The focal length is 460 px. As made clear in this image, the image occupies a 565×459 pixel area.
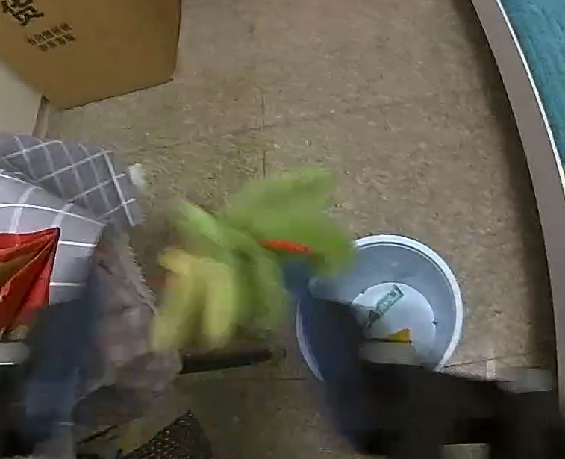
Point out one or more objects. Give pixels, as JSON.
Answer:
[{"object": "blurred green leaves", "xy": [246, 265]}, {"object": "blue bin", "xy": [433, 280]}]

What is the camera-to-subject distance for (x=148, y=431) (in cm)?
56.6

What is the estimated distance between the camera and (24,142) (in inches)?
18.13

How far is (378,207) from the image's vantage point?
0.97 meters

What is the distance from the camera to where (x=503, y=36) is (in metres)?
0.62

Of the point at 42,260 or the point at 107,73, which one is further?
the point at 107,73

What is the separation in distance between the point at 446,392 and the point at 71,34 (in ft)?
3.99

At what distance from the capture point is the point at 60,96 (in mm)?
1270

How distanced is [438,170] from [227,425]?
0.70 m

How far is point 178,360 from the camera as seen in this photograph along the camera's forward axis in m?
0.45

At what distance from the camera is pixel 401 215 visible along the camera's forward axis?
3.124 ft

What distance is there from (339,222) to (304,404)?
0.39 metres

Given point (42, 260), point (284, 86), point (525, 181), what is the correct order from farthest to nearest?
1. point (284, 86)
2. point (525, 181)
3. point (42, 260)

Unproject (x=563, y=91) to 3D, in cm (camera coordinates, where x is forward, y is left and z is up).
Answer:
(49.9, -37.4, 15.5)

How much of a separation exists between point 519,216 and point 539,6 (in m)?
0.45

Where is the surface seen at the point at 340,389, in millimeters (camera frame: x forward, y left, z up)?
(82, -12, -30)

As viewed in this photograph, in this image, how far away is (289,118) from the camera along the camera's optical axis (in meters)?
1.10

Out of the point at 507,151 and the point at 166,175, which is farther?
the point at 166,175
